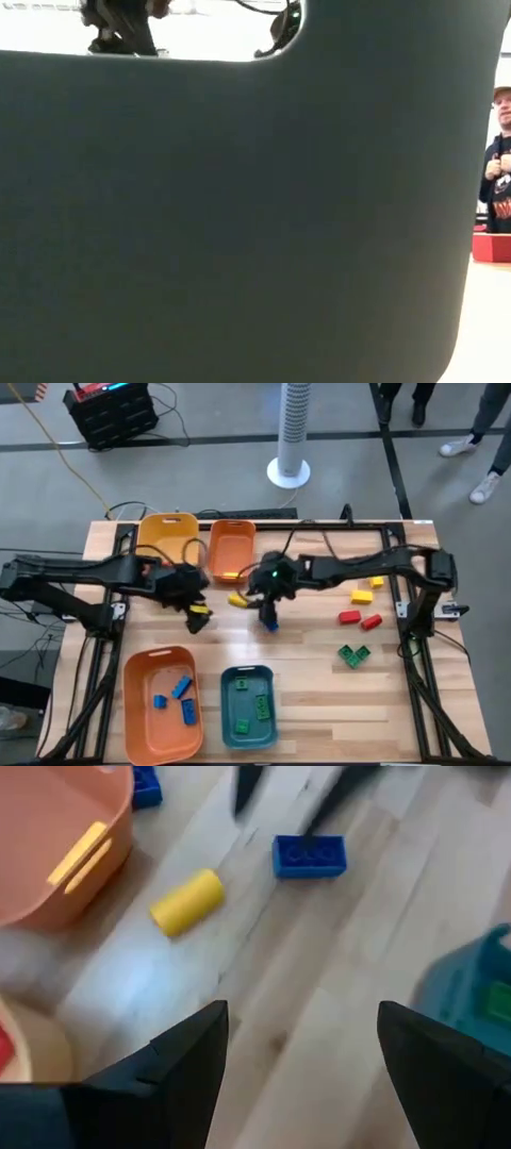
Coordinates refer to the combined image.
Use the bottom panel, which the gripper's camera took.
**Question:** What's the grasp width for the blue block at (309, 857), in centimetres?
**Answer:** roughly 3.6cm

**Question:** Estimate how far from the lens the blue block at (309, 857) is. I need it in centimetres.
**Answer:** It's 31.3cm away.

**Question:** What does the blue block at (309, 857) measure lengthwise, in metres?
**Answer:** Roughly 0.068m.

